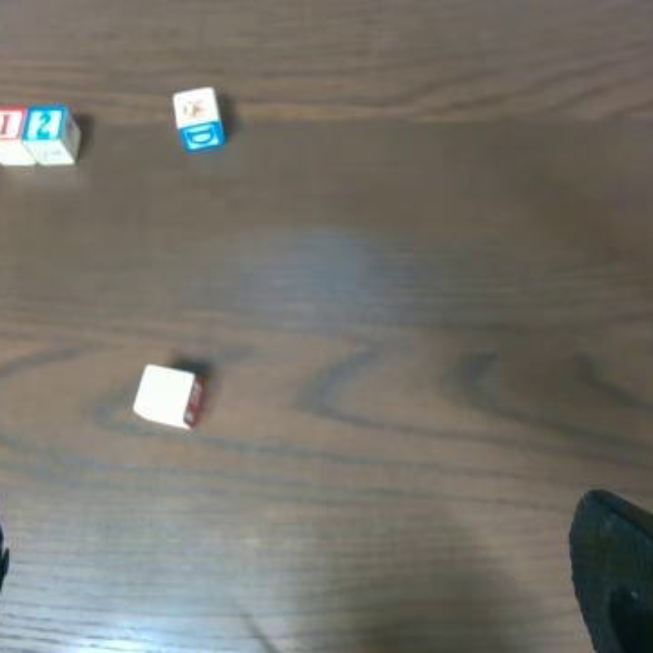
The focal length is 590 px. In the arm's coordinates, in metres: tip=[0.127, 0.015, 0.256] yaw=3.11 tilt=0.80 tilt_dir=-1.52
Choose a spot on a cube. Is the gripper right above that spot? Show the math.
Cube: pixel (167, 401)
Where the gripper would land: (318, 547)
Offset right in the image: about -0.089 m
Offset up in the image: about 0.081 m
Image right, in the arm's axes = (cos(yaw), sin(yaw)) = (cos(3.11), sin(3.11)) = (-1.000, 0.032)
Image up, in the arm's axes = (-sin(yaw), cos(yaw)) = (-0.032, -1.000)
Move = offset right * image right + offset up * image up = -0.089 * (-1.000, 0.032) + 0.081 * (-0.032, -1.000) = (0.086, -0.084) m
Target = tip + move = (0.127, 0.015) + (0.086, -0.084) = (0.213, -0.069) m
Length of the move = sqrt(0.086^2 + (-0.084)^2) = 0.120 m
Lined up (within 0.02 m)? 0.120 >= 0.02, so no
